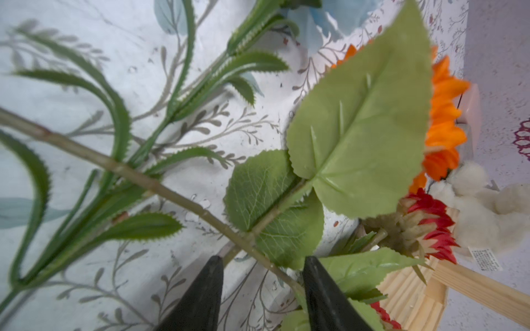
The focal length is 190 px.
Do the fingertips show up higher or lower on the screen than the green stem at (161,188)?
Lower.
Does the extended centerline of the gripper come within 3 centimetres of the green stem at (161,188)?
No.
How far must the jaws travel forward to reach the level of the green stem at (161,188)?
About 1.4 centimetres.
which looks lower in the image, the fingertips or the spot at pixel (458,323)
The spot at pixel (458,323).
